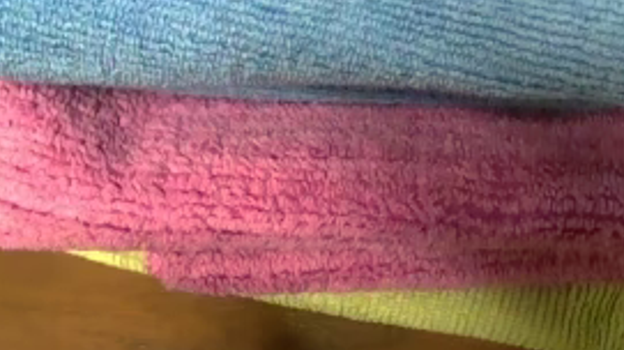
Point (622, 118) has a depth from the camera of 0.14 meters.
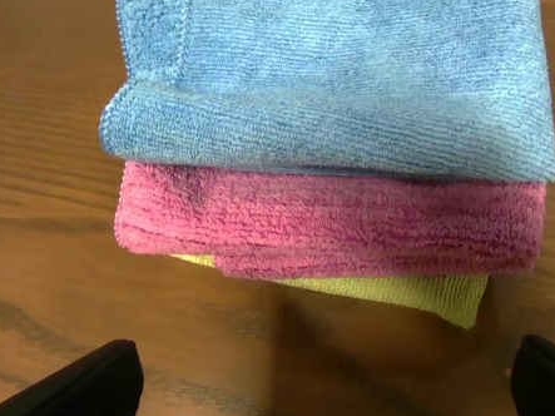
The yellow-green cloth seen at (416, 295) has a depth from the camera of 0.16 meters.
